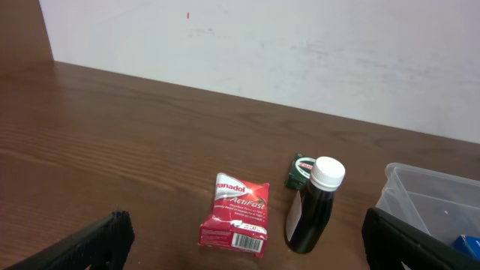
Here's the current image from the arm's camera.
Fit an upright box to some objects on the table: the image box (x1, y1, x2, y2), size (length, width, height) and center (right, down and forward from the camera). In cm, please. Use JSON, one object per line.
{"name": "dark bottle", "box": [285, 157, 345, 254], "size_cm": [3.3, 3.0, 11.3], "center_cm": [7.3, 8.0, 25.5]}
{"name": "red medicine packet", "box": [199, 173, 269, 257], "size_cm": [7.5, 6.8, 4.0], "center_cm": [-0.3, 9.3, 28.3]}

